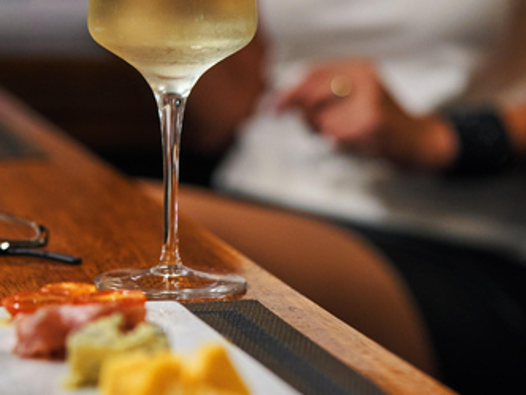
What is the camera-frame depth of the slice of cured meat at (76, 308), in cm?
103.0
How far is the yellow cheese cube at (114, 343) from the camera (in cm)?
100.3
